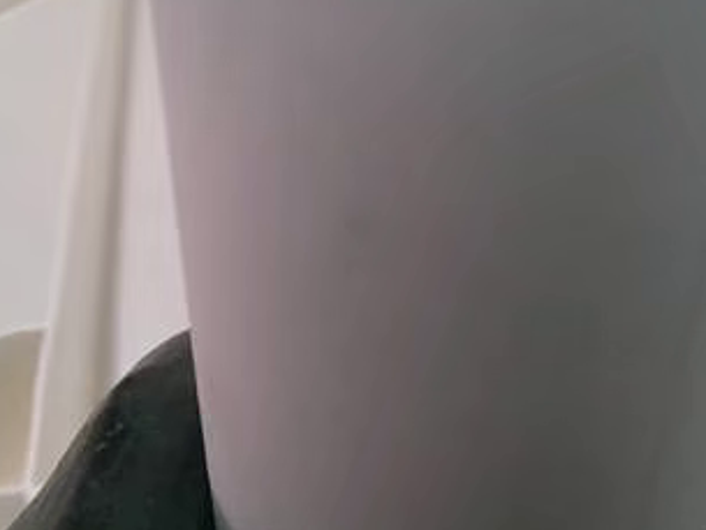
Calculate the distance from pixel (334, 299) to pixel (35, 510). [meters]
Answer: roughly 0.029 m
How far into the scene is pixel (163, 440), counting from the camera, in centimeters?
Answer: About 6.6 cm.
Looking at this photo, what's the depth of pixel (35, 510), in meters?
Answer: Roughly 0.065 m.
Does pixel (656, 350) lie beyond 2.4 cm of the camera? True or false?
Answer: True
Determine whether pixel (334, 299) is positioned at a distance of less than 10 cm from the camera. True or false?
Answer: True
